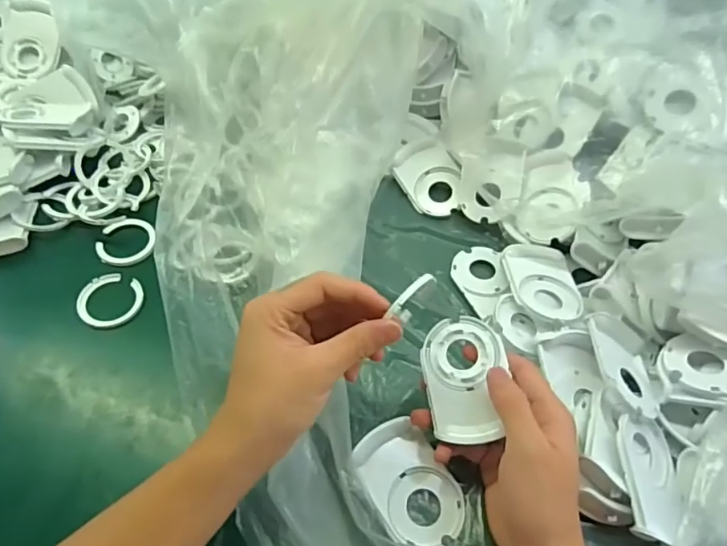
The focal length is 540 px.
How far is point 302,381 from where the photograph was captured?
1.004 feet

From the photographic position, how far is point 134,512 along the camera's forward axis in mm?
287

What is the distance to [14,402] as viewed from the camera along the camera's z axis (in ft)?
1.331

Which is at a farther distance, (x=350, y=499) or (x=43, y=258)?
(x=43, y=258)

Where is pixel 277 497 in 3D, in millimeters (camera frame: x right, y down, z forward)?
(-54, 140, 337)

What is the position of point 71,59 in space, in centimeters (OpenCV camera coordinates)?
(-30.8, -22.6, 56.9)

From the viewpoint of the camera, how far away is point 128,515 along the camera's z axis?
0.286 metres

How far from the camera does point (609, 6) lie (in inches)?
20.99

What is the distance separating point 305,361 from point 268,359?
21 millimetres

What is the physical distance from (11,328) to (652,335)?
0.515 meters

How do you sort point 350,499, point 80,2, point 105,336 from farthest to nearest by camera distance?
point 80,2 > point 105,336 > point 350,499

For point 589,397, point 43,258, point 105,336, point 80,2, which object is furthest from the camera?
point 80,2

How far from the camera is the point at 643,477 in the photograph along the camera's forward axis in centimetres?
34.4

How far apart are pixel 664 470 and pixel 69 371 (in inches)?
17.46

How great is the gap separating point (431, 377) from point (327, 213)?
0.542ft

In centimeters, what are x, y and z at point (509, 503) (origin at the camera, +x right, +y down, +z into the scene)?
(8.6, 13.6, 31.8)

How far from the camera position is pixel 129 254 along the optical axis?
0.486 meters

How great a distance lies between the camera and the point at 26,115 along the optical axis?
51.9cm

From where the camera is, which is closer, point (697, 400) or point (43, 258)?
point (697, 400)

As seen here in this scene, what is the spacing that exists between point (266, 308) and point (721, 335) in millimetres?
322

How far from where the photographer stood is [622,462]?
1.144 ft

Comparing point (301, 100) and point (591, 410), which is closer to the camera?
point (591, 410)

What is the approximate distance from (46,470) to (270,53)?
365 mm
